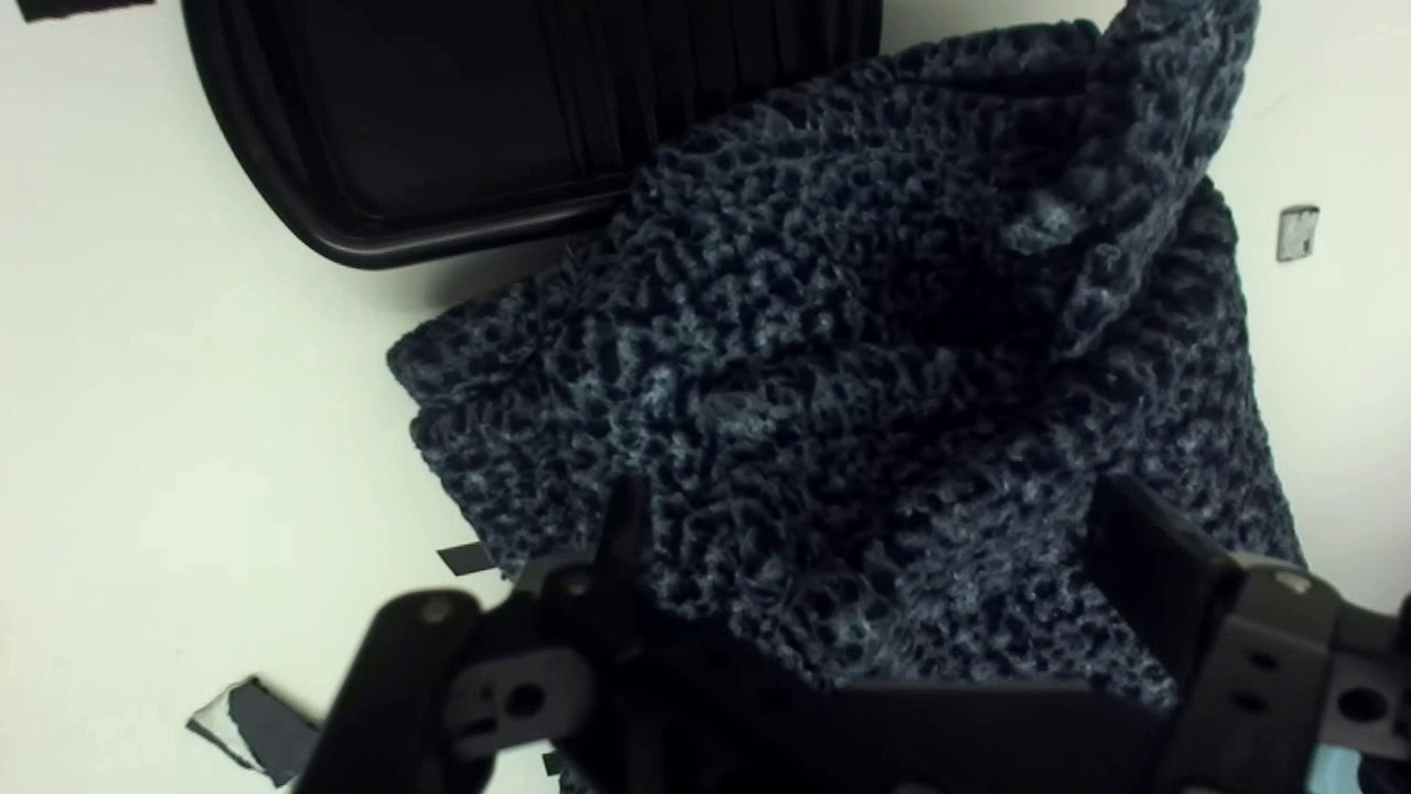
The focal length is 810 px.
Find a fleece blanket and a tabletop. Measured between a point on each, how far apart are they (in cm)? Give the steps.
Fleece blanket: pixel (838, 387), depth ≈ 27.1 cm
Tabletop: pixel (221, 419), depth ≈ 38.8 cm
Offset across the image ≈ 27.7 cm
Depth offset = 38.8 − 27.1 = 11.7 cm
Distance = √(offset across the image² + depth offset²) = √(27.7² + 11.7²) = 30.1 cm
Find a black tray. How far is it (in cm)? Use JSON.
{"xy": [430, 122], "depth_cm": 33.3}
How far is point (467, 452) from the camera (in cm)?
32.8
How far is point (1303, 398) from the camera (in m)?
0.436
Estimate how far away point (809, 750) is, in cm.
7.7
